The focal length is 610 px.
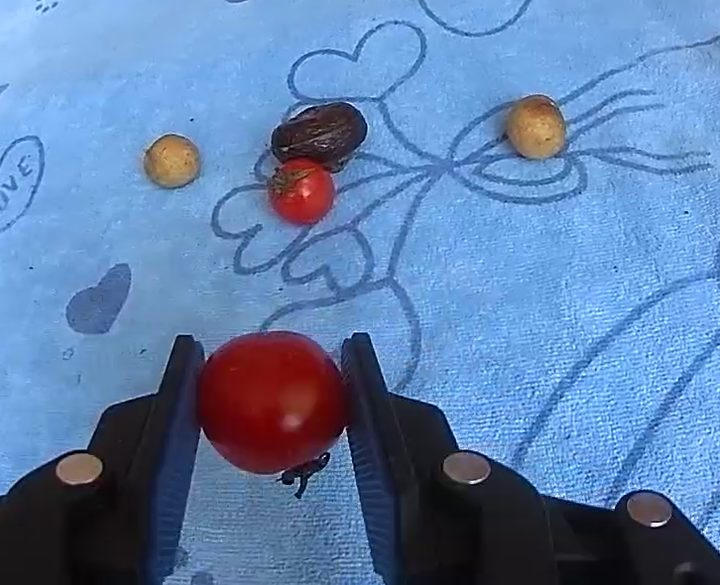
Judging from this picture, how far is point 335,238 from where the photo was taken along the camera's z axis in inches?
9.71

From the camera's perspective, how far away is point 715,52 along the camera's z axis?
0.25 m

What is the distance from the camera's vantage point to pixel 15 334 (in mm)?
251

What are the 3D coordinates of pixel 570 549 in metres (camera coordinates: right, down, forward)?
(0.029, 0.035, 0.074)

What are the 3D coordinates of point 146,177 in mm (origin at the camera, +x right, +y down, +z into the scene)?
(-109, -57, 294)

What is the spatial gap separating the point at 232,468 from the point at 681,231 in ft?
0.60

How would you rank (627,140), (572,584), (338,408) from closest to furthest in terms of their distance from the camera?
(572,584) < (338,408) < (627,140)

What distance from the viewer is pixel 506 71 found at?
0.923 ft

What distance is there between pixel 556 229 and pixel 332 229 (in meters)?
0.09

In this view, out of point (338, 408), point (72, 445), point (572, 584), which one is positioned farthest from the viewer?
point (72, 445)

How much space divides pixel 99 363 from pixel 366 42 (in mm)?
216

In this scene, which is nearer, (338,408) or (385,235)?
(338,408)

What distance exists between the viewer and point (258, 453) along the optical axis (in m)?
0.11

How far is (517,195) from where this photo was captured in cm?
24.0

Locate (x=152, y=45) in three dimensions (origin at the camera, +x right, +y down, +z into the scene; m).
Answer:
(-0.136, -0.162, 0.363)

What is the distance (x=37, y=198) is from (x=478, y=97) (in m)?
0.24

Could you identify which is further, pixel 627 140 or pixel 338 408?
pixel 627 140

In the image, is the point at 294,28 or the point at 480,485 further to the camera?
the point at 294,28

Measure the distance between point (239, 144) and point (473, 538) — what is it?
0.25 metres

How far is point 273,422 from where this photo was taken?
4.30 inches

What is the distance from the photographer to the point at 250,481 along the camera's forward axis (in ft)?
0.64

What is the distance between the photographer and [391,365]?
211 mm

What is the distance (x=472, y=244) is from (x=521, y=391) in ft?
0.21
